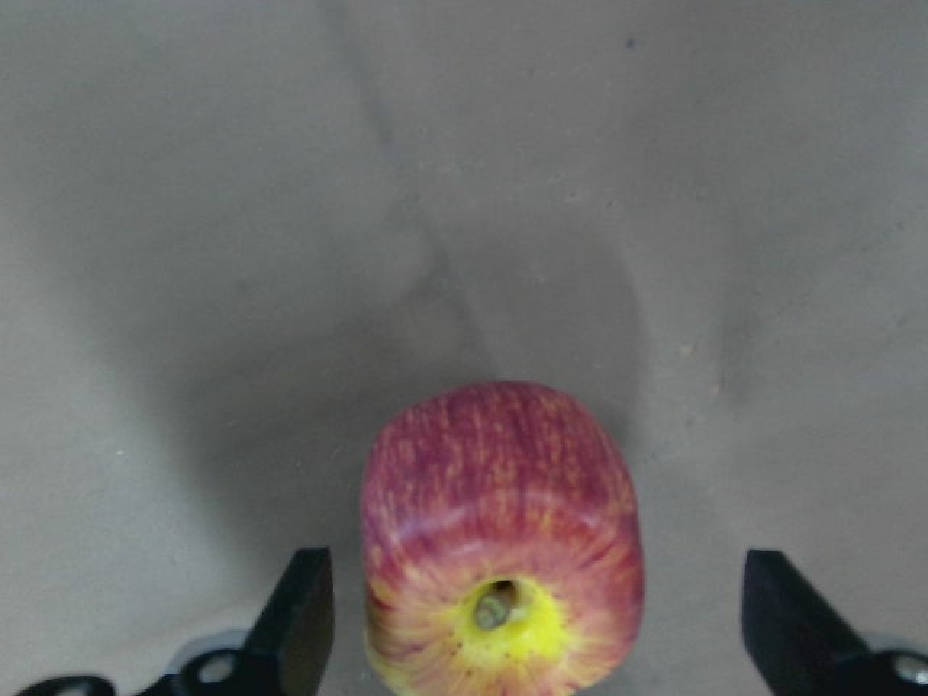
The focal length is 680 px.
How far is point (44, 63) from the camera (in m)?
0.158
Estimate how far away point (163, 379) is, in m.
0.181
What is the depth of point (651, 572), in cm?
19.8
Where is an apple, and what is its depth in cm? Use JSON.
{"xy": [503, 561], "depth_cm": 12.6}
